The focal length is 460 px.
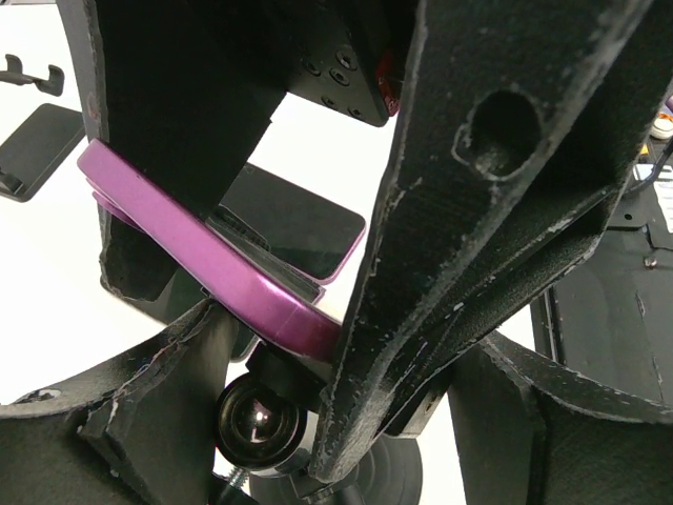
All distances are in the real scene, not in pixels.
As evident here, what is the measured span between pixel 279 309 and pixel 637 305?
0.353 meters

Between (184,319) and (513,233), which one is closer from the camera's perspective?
(513,233)

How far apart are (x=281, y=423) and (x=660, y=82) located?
0.114 metres

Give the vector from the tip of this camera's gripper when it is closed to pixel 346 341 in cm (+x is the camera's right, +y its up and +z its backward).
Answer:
(0.1, 0.4, 6.7)

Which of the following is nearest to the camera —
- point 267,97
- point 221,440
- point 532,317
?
point 221,440

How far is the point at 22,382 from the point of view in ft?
1.154

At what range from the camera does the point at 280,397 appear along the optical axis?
125mm

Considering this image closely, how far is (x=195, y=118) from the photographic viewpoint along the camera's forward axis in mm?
131

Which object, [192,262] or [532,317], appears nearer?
[192,262]

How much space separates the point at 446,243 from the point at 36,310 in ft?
1.371

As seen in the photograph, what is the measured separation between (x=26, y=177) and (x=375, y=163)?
1.107 feet

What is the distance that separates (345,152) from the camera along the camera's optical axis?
17.04 inches

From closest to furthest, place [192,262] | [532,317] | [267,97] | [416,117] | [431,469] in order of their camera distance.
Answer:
1. [416,117]
2. [192,262]
3. [267,97]
4. [431,469]
5. [532,317]

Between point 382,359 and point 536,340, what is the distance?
11.61 inches

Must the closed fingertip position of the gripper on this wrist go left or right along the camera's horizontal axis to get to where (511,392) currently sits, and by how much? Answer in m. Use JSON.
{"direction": "right", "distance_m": 0.030}

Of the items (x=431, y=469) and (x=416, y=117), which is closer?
(x=416, y=117)

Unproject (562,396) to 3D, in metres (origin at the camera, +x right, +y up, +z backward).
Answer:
(0.036, -0.023, -0.072)

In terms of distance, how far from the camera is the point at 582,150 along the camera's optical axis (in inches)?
3.23

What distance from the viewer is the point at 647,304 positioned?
340 millimetres

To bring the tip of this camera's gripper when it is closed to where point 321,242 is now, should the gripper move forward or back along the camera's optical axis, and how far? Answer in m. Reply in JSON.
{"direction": "forward", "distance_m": 0.232}

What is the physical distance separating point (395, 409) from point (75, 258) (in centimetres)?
38.4

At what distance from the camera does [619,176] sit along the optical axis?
3.35 inches

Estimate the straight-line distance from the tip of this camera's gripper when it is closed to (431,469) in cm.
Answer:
20.3

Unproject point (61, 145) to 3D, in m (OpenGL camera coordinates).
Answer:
(-0.277, 0.108, -0.461)

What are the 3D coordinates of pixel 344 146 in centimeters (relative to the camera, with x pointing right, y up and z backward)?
(0.8, 10.0, -43.6)

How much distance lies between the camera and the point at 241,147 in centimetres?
15.2

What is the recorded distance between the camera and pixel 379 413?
0.100 metres
